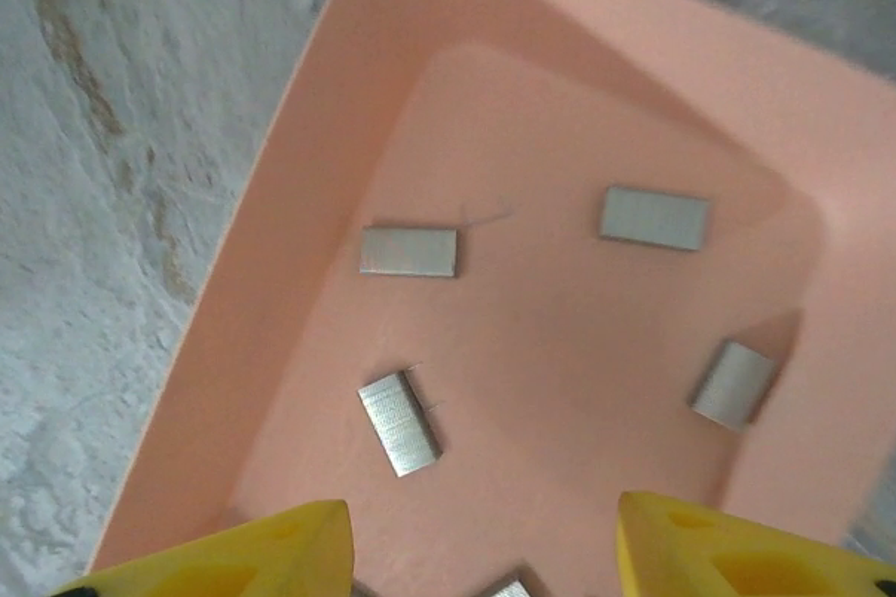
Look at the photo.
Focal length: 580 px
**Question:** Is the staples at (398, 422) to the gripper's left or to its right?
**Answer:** left

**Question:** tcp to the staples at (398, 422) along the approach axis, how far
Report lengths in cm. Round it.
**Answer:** 6 cm

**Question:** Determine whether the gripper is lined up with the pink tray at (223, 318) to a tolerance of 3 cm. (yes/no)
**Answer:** no

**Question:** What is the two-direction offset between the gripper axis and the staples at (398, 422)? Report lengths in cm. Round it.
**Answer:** 2 cm left and 2 cm down

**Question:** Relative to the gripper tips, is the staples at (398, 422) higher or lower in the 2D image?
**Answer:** higher

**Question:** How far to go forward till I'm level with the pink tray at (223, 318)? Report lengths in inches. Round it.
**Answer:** 2 in

